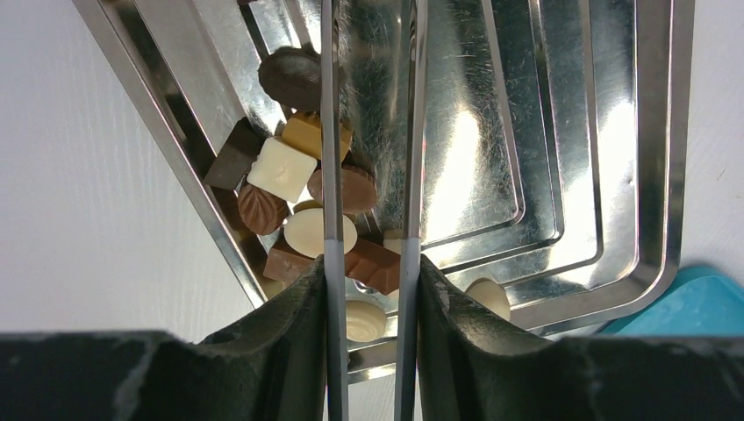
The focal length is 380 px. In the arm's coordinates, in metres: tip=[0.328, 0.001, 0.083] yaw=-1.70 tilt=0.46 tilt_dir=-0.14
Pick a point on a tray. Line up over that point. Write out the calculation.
Tray: at (559, 96)
Going straight down, the gripper lands at: (373, 204)
Offset right in the image: about 0.096 m
Offset up in the image: about 0.053 m
Image right, in the arm's axes = (cos(yaw), sin(yaw)) = (cos(-1.70), sin(-1.70)) = (-0.129, -0.992)
Image up, in the arm's axes = (-sin(yaw), cos(yaw)) = (0.992, -0.129)
Move = offset right * image right + offset up * image up = 0.096 * (-0.129, -0.992) + 0.053 * (0.992, -0.129) = (0.040, -0.102) m
Target = tip + move = (0.328, 0.001) + (0.040, -0.102) = (0.368, -0.101) m
Distance to move = sqrt(0.040^2 + (-0.102)^2) = 0.110 m
Lined up already (within 0.02 m)? 0.110 >= 0.02, so no
